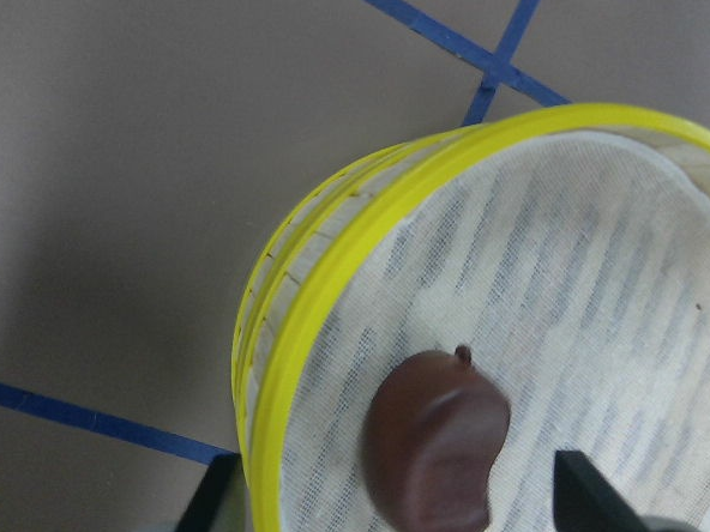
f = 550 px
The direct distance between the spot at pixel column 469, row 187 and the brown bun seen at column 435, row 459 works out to 8.9 centimeters.
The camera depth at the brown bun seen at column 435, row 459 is 16.7 centimeters.
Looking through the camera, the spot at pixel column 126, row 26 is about 24.1 centimeters away.
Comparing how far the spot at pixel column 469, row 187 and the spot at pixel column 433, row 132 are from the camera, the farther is the spot at pixel column 433, row 132.
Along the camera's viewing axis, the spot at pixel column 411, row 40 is 27.4 centimeters out.
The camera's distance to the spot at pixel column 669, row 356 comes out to 23.0 centimeters.
